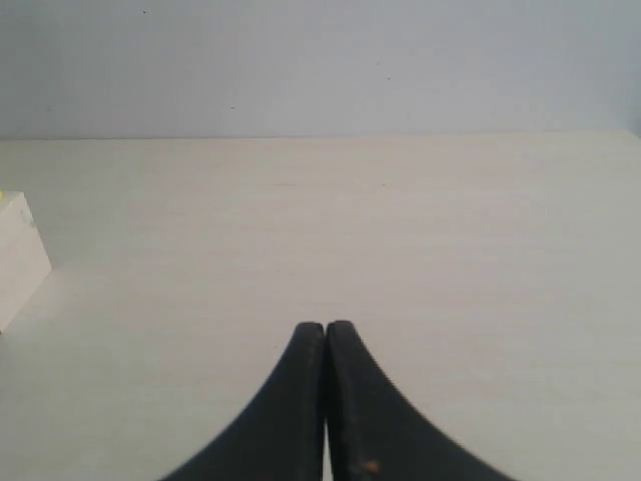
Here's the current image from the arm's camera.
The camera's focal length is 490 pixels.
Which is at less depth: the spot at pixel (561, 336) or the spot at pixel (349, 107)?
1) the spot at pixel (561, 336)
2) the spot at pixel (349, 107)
1) the spot at pixel (561, 336)
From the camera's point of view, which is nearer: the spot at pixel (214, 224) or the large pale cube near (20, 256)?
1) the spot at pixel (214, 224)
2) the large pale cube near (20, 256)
2) the large pale cube near (20, 256)
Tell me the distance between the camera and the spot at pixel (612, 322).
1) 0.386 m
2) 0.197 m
1) 0.386 m
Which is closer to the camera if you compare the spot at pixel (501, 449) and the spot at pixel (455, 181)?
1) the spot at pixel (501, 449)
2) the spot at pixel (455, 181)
1) the spot at pixel (501, 449)
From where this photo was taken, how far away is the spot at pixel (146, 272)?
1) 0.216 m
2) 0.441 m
2) 0.441 m
